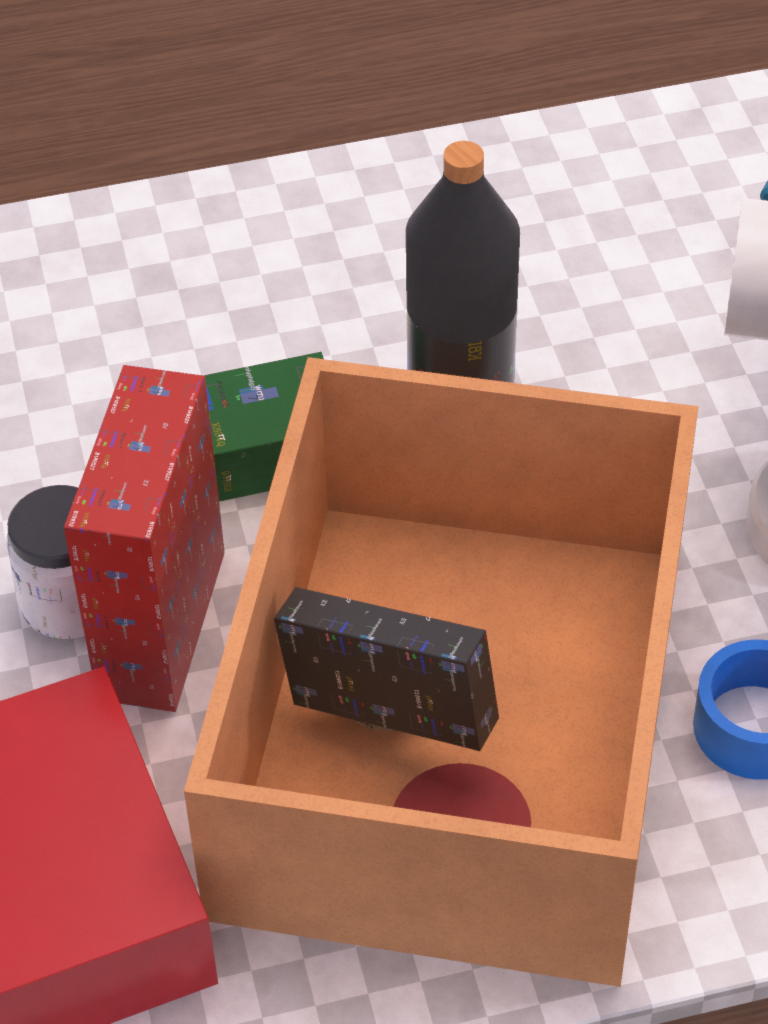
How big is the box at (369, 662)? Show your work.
Real size: about 16.3 cm
Edges: (278, 639), (495, 694)
Size in pixels = sqrt((495 - 278)^2 + (694 - 639)^2) = 224 px
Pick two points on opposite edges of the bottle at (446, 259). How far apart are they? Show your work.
Real size: about 8.6 cm
Edges: (406, 258), (518, 263)
Size in pixels = sqrt((518 - 406)^2 + (263 - 258)^2) = 112 px
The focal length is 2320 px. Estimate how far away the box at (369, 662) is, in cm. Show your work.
Depth = focal length * real size / size in pixels = 2320 * 16.3 / 224 = 168.8 cm
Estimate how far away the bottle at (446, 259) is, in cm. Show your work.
Depth = focal length * real size / size in pixels = 2320 * 8.6 / 112 = 178.1 cm
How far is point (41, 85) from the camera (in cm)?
327.4
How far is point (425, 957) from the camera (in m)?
1.64
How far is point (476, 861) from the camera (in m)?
1.53
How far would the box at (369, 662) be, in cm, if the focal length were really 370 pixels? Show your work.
Depth = focal length * real size / size in pixels = 370 * 16.3 / 224 = 26.9 cm
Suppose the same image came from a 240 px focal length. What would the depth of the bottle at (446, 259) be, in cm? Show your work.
Depth = focal length * real size / size in pixels = 240 * 8.6 / 112 = 18.4 cm
